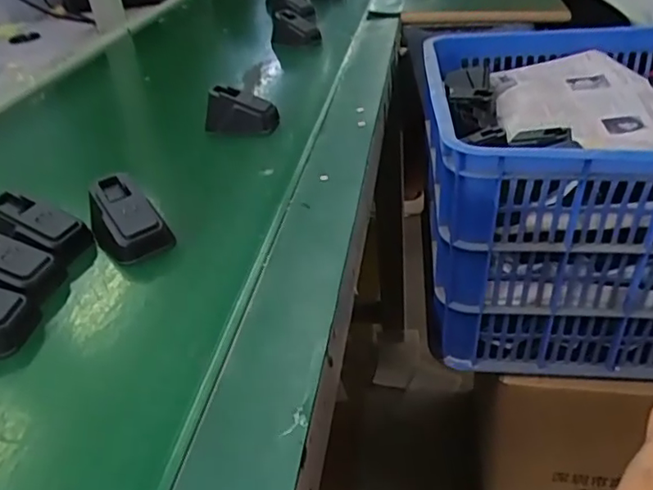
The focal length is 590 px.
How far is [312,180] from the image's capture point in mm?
467

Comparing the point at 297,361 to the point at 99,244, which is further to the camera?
the point at 99,244

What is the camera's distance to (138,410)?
0.302m

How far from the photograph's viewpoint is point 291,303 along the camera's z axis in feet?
1.147

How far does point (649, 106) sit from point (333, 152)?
48.5 cm

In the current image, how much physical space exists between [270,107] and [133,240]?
240 millimetres

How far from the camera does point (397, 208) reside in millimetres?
1178

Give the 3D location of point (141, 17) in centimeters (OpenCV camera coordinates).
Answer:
(-33.7, -41.3, 107.1)

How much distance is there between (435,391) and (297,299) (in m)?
0.921

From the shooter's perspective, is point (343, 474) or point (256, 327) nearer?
point (256, 327)

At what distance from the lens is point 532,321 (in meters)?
0.685

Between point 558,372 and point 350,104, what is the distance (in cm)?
40.6

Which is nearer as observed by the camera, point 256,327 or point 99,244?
point 256,327

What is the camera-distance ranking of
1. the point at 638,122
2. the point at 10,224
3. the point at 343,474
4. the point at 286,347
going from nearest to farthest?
1. the point at 286,347
2. the point at 10,224
3. the point at 638,122
4. the point at 343,474

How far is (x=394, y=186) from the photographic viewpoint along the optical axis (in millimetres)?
1125

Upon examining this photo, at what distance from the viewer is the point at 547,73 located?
33.59 inches

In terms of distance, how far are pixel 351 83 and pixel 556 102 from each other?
11.89 inches

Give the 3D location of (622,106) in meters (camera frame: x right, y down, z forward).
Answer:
(0.373, -0.174, 0.742)

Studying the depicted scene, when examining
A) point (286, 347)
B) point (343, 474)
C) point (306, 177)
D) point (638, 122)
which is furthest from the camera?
point (343, 474)

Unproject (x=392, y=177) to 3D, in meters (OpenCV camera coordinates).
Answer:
(0.123, -0.126, 1.101)

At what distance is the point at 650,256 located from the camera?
0.618 m

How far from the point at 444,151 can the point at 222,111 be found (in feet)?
0.741

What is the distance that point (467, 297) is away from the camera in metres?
0.672
